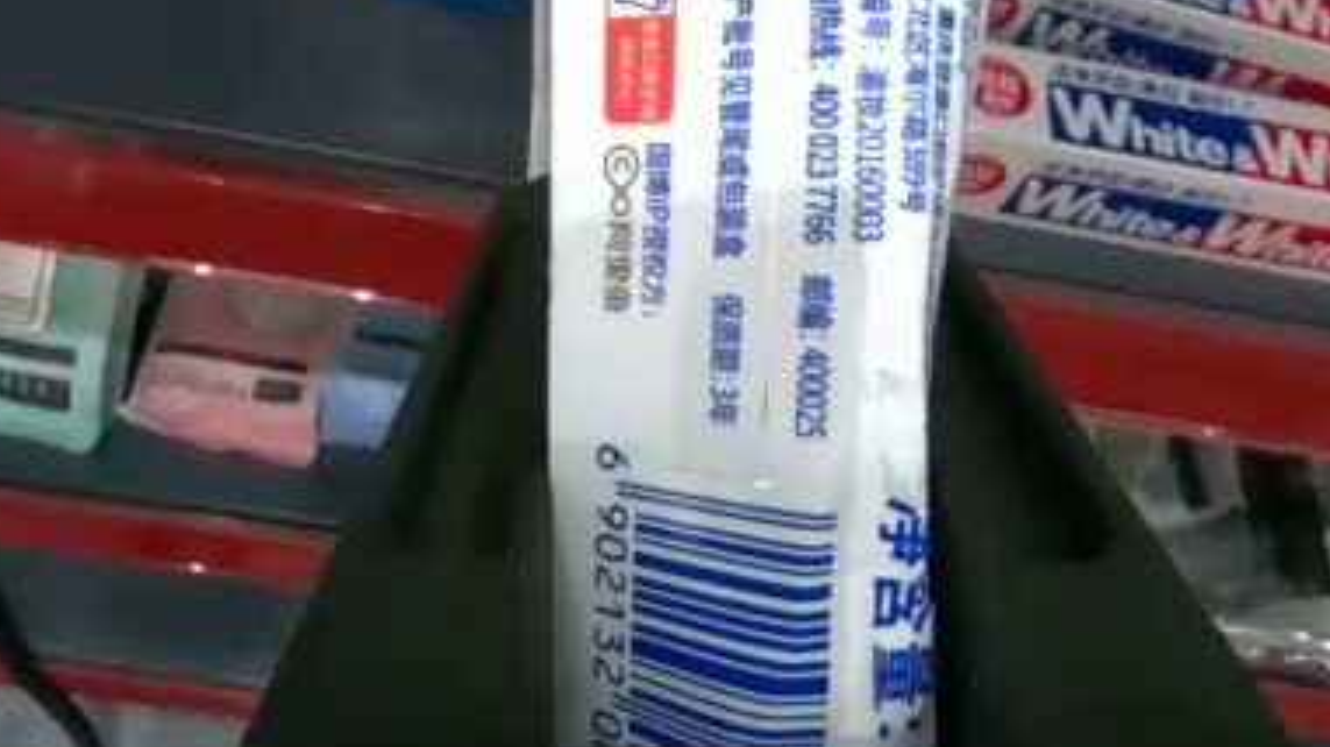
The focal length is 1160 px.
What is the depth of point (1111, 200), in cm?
34.3
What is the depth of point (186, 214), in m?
0.341
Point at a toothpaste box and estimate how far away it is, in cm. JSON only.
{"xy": [1146, 162], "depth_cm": 32.8}
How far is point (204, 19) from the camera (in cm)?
35.8
